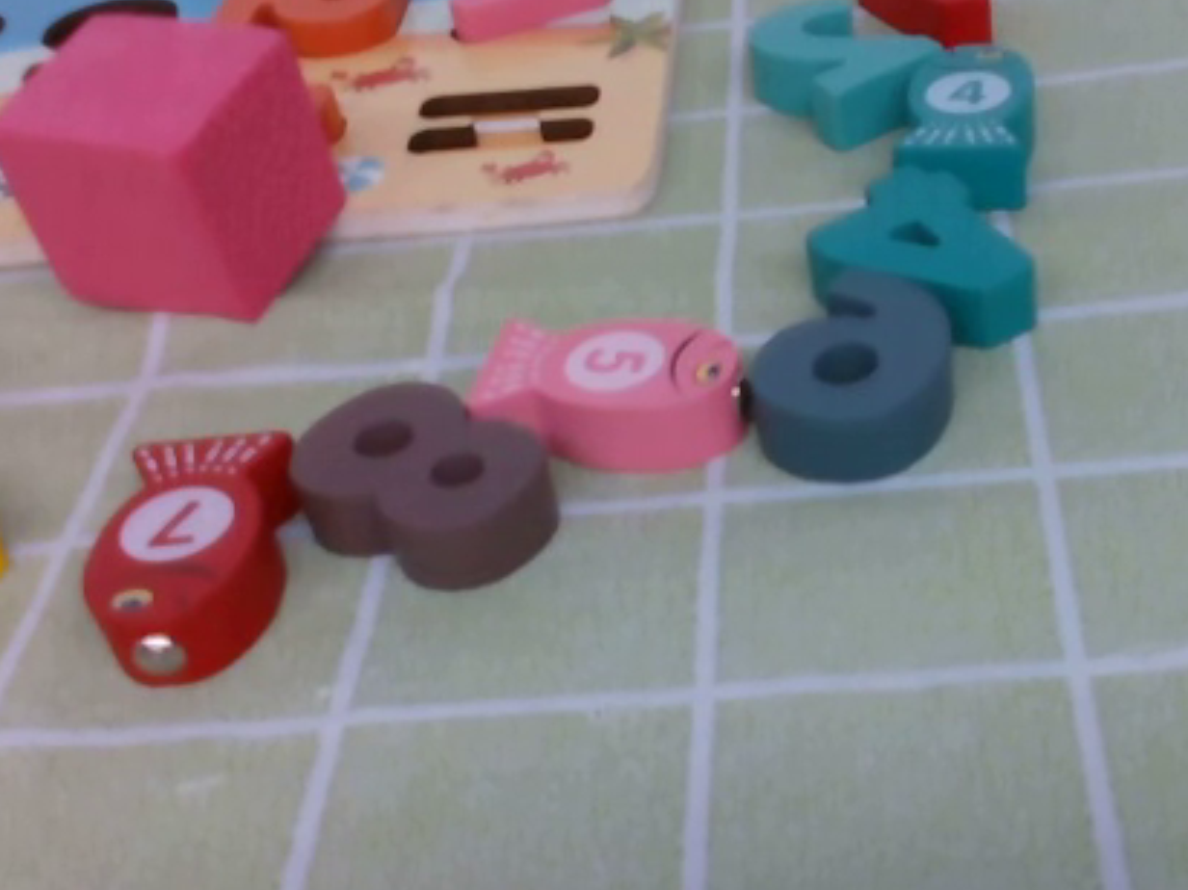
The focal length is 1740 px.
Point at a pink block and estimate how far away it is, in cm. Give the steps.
Position in the image: (166, 160)
Edge pixels: (149, 308), (176, 20)
Span in the image = √((176 − 149)² + (308 − 20)²) = 289 px
True span ≈ 5.7 cm
Depth = focal length × true span ÷ span in the image = 1740 × 5.7 ÷ 289 = 34.3 cm
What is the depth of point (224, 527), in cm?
28.7
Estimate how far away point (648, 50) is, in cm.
41.9
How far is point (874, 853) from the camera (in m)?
0.250
